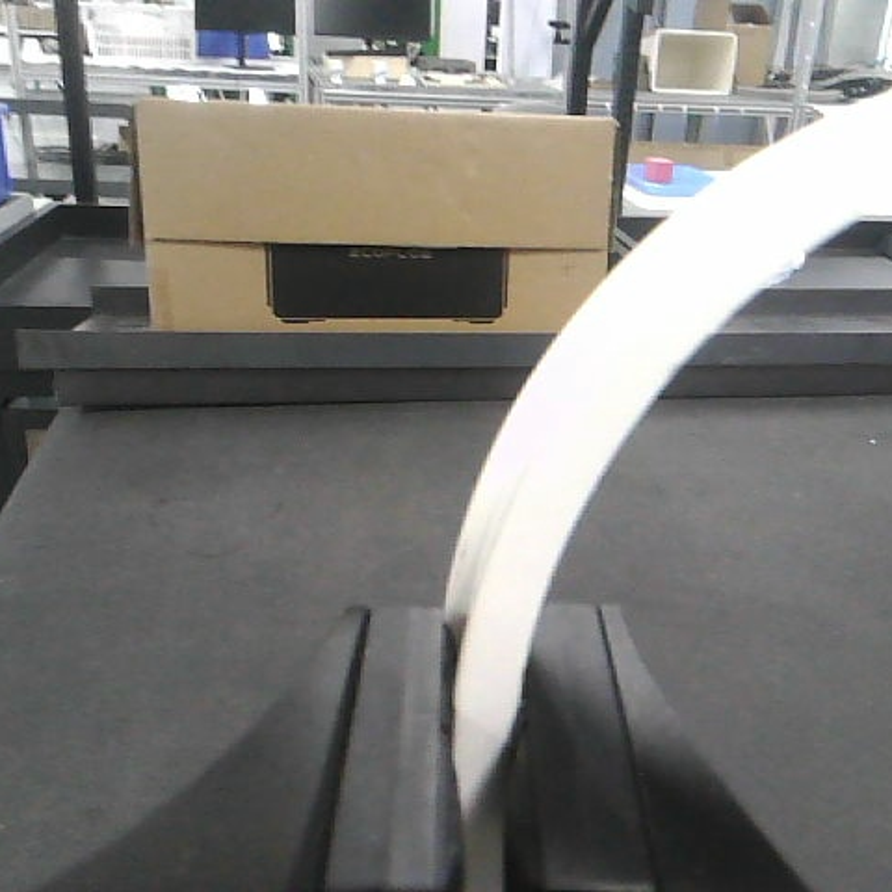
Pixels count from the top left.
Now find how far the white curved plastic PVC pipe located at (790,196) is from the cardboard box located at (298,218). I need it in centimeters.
82.3 cm.
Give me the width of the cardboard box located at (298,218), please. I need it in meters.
0.209 m.
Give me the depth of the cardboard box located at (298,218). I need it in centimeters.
87.4 cm.
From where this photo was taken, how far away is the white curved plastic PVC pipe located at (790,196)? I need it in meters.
0.090 m.
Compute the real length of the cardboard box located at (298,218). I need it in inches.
17.6 in.
